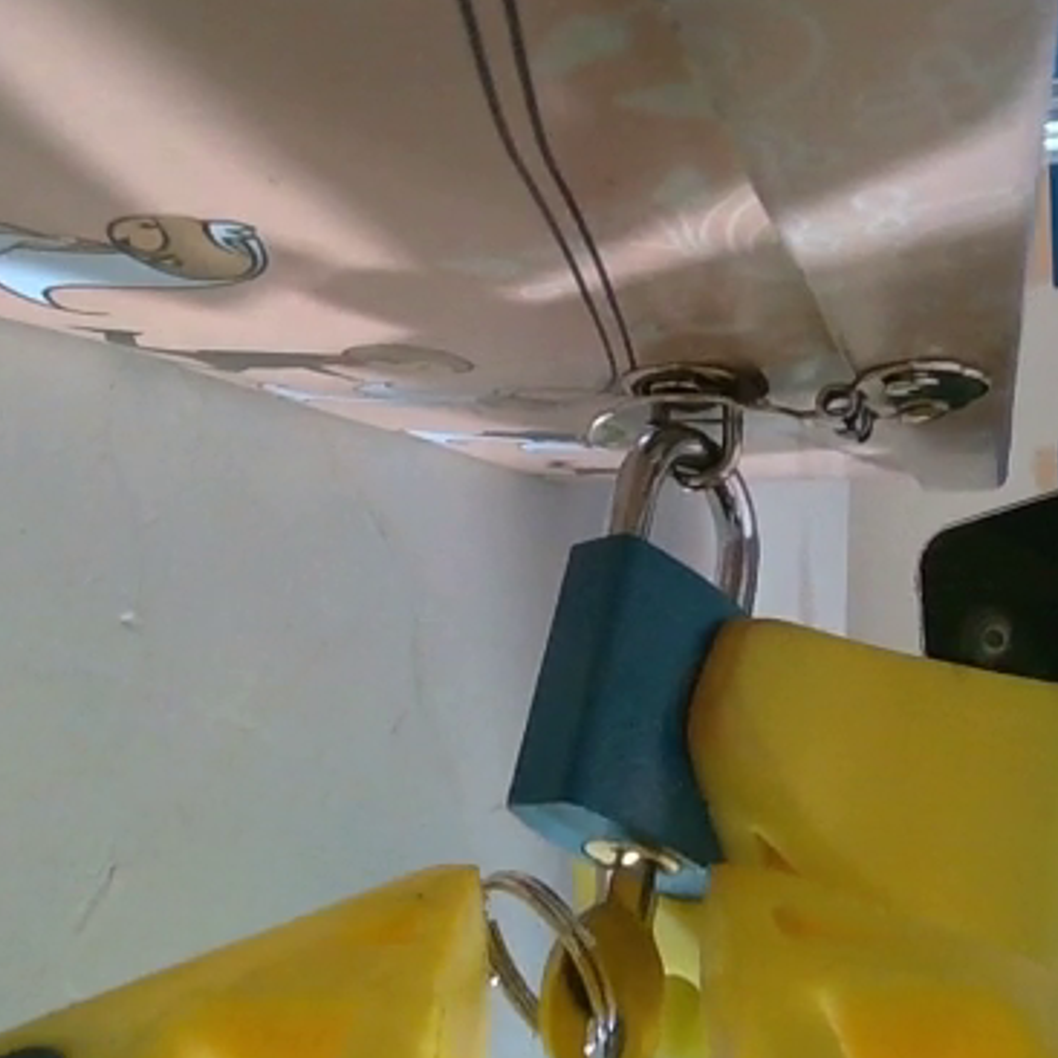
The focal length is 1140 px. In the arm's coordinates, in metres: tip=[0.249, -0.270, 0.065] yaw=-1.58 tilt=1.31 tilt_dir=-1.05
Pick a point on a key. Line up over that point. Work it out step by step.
Key: pixel (602, 1036)
Where the gripper would land: (68, 873)
Error right in the image ≈ 0.002 m
Error up in the image ≈ -0.010 m
Image right, in the arm's axes = (cos(yaw), sin(yaw)) = (cos(-1.58), sin(-1.58)) = (-0.009, -1.000)
Image up, in the arm's axes = (-sin(yaw), cos(yaw)) = (1.000, -0.009)
Move = error right * image right + error up * image up = 0.002 * (-0.009, -1.000) + (-0.010) * (1.000, -0.009) = (-0.010, -0.002) m
Target = tip + move = (0.249, -0.270) + (-0.010, -0.002) = (0.239, -0.272) m
Distance to move = sqrt((-0.010)^2 + (-0.002)^2) = 0.010 m
Lined up before moving (within 0.02 m)? 0.010 < 0.02, so yes
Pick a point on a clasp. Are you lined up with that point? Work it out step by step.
Clasp: pixel (689, 400)
Where the gripper would land: (68, 873)
Error right in the image ≈ 0.023 m
Error up in the image ≈ 0.046 m
Image right, in the arm's axes = (cos(yaw), sin(yaw)) = (cos(-1.58), sin(-1.58)) = (-0.009, -1.000)
Image up, in the arm's axes = (-sin(yaw), cos(yaw)) = (1.000, -0.009)
Move = error right * image right + error up * image up = 0.023 * (-0.009, -1.000) + 0.046 * (1.000, -0.009) = (0.046, -0.023) m
Target = tip + move = (0.249, -0.270) + (0.046, -0.023) = (0.295, -0.293) m
Distance to move = sqrt(0.046^2 + (-0.023)^2) = 0.051 m
Lined up (within 0.02 m)? 0.051 >= 0.02, so no
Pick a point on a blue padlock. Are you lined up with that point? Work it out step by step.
Blue padlock: pixel (617, 674)
Where the gripper would land: (68, 873)
Error right in the image ≈ 0.001 m
Error up in the image ≈ 0.020 m
Image right, in the arm's axes = (cos(yaw), sin(yaw)) = (cos(-1.58), sin(-1.58)) = (-0.009, -1.000)
Image up, in the arm's axes = (-sin(yaw), cos(yaw)) = (1.000, -0.009)
Move = error right * image right + error up * image up = 0.001 * (-0.009, -1.000) + 0.020 * (1.000, -0.009) = (0.020, -0.001) m
Target = tip + move = (0.249, -0.270) + (0.020, -0.001) = (0.269, -0.271) m
Distance to move = sqrt(0.020^2 + (-0.001)^2) = 0.02002 m
Lined up (within 0.02 m)? 0.02002 >= 0.02, so no
